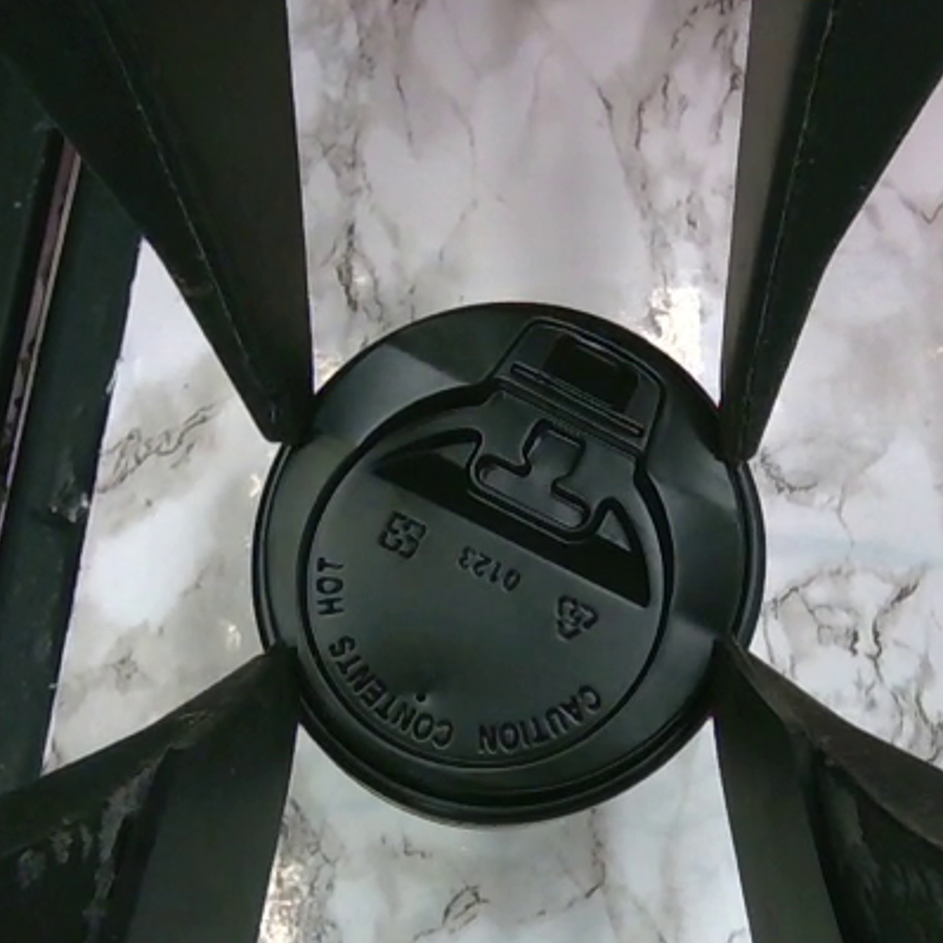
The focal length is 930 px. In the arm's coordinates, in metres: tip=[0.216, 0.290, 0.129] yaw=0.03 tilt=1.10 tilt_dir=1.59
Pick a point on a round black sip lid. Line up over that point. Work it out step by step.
Round black sip lid: pixel (511, 540)
Going straight down, the gripper lands at: (502, 678)
Offset right in the image ≈ 0.002 m
Offset up in the image ≈ 0.022 m
Image right, in the arm's axes = (cos(yaw), sin(yaw)) = (cos(0.03), sin(0.03)) = (1.000, 0.030)
Image up, in the arm's axes = (-sin(yaw), cos(yaw)) = (-0.030, 1.000)
Move = offset right × image right + offset up × image up = 0.002 × (1.000, 0.030) + 0.022 × (-0.030, 1.000) = (0.001, 0.022) m
New position = tip + move = (0.216, 0.290) + (0.001, 0.022) = (0.217, 0.312) m
Length of the move = √(0.001² + 0.022²) = 0.022 m
Lined up before moving (within 0.02 m)? 0.022 ≥ 0.02, so no
